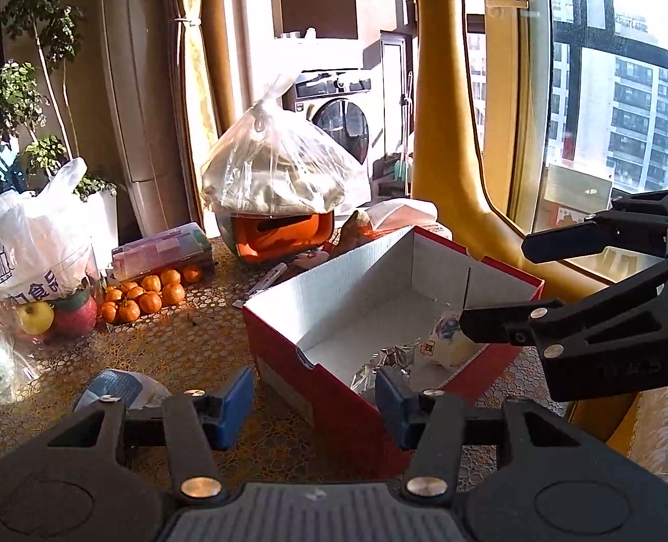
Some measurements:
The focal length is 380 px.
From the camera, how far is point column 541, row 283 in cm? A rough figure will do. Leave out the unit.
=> 41
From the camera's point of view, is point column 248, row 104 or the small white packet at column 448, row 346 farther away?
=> point column 248, row 104
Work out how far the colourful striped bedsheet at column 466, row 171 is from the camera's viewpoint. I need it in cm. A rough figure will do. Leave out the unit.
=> Not in this picture.
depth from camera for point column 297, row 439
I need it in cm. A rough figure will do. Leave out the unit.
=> 37
